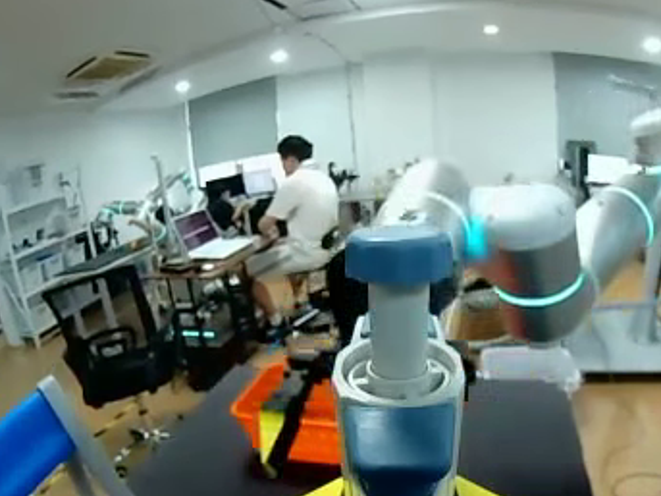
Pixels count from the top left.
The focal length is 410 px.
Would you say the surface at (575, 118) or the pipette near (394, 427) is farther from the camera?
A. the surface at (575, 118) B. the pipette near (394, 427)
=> A
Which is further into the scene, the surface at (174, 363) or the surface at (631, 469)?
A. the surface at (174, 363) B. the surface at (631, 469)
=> A
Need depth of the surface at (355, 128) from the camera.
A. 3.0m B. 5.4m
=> B
